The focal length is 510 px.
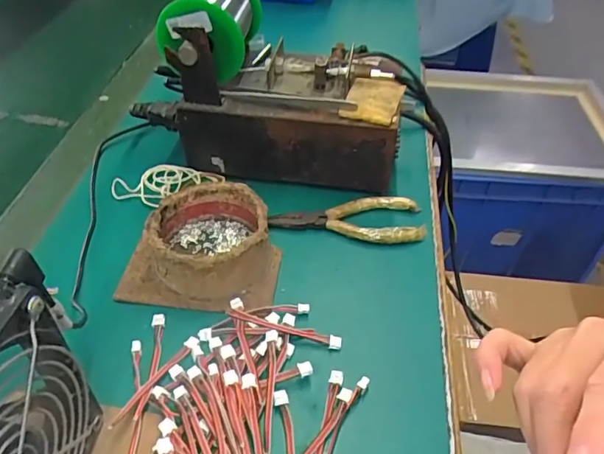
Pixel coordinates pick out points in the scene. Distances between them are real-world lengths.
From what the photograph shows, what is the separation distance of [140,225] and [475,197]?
2.783ft

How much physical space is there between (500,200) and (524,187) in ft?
0.180

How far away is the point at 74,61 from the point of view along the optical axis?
44.64 inches

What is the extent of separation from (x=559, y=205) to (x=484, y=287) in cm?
28.0

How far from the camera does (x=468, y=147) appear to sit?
131.3cm

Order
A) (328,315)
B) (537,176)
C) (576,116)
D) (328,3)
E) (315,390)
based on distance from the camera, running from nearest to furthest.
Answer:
(315,390) < (328,315) < (328,3) < (537,176) < (576,116)

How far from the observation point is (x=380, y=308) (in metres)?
0.360

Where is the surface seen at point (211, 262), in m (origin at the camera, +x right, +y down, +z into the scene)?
(-0.058, 0.023, 0.327)

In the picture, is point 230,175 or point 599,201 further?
point 599,201

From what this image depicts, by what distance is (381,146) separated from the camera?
1.313 feet

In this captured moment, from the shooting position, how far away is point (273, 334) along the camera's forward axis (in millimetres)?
326

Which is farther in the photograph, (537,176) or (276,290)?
(537,176)

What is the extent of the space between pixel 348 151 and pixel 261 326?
16.3 cm

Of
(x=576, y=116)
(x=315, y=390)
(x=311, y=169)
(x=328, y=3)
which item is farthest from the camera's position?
(x=576, y=116)

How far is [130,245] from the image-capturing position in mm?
398

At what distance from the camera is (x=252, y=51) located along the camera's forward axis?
48.2 centimetres

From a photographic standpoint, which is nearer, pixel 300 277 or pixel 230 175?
pixel 300 277

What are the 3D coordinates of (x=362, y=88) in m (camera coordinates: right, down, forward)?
(0.050, -0.114, 0.421)

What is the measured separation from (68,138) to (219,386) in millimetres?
311

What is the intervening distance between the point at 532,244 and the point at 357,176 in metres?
0.907

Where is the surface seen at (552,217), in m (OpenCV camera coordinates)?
(0.560, -0.021, 1.144)

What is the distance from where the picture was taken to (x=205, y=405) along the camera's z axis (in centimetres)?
29.4

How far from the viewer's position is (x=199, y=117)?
41.1cm
